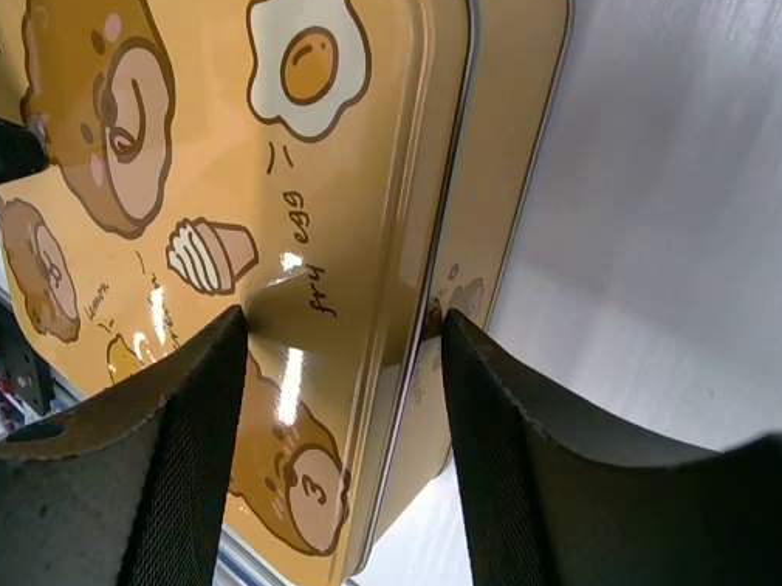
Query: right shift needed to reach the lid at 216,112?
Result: No
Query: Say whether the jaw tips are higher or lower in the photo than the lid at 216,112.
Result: Lower
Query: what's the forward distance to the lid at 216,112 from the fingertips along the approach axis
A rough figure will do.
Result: 2 centimeters
